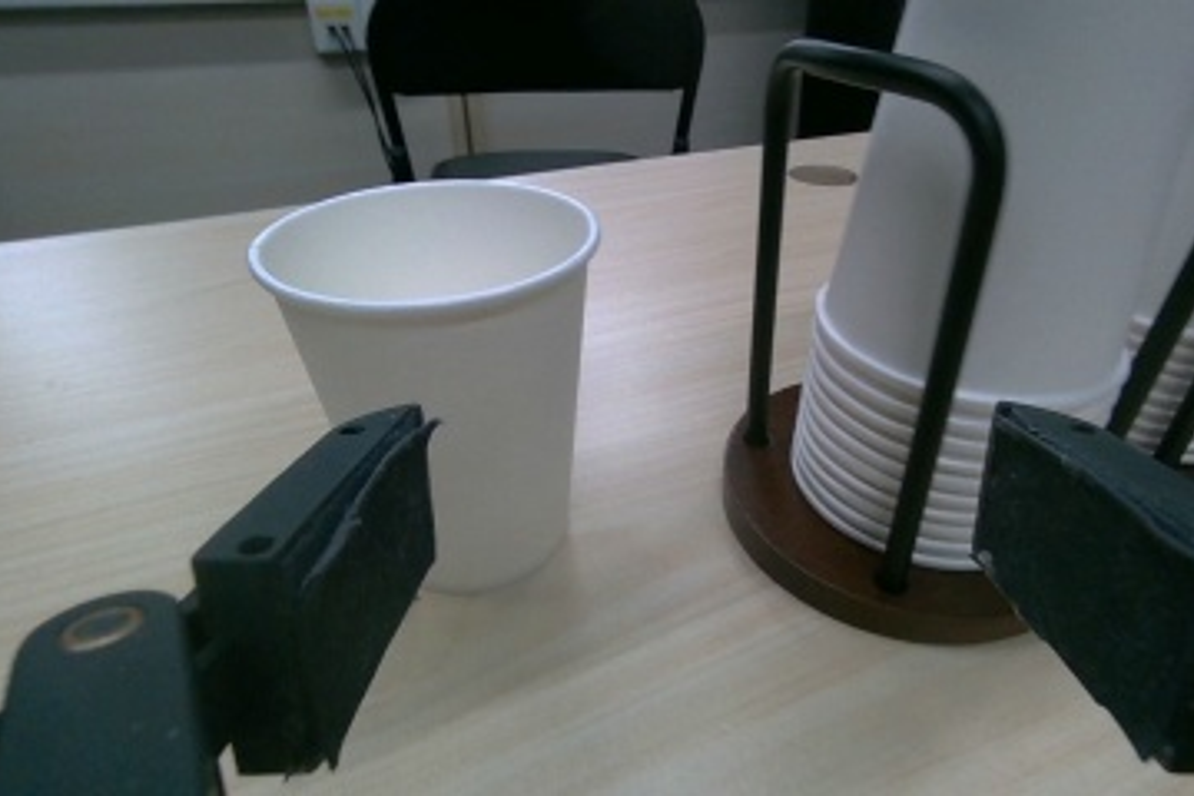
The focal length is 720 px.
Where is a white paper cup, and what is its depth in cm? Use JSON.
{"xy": [419, 273], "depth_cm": 19.8}
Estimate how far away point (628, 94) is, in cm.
157.5
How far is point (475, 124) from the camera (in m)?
1.486
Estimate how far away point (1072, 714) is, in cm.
16.4
